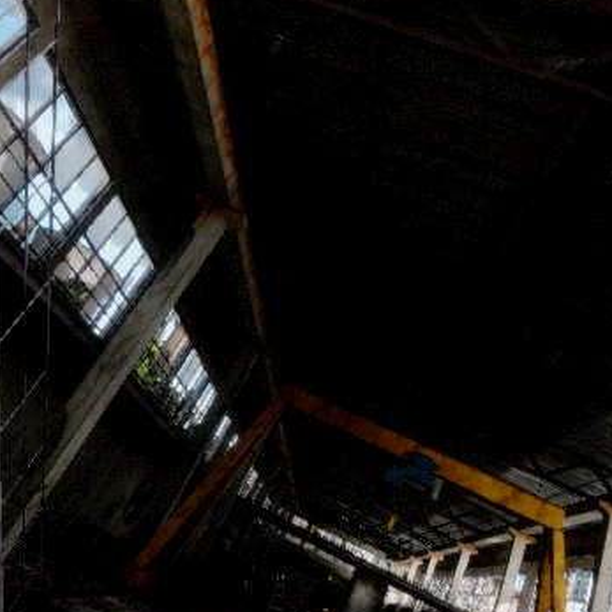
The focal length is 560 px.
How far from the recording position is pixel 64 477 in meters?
17.0

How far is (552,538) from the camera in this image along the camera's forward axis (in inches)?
636

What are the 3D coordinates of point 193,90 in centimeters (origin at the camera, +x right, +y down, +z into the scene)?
(-185, -361, 925)

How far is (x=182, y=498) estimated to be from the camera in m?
29.8

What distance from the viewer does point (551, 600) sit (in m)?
15.5

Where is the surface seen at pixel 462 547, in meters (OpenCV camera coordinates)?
(9.42, 14.15, 34.04)

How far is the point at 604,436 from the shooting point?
1740cm

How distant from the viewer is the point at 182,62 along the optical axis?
28.8 feet

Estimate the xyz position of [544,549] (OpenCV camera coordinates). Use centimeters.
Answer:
(702, 704, 1666)

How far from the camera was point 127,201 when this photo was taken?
13921mm

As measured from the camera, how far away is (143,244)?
15.6 meters

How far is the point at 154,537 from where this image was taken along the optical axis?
51.1ft

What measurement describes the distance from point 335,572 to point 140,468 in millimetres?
47558
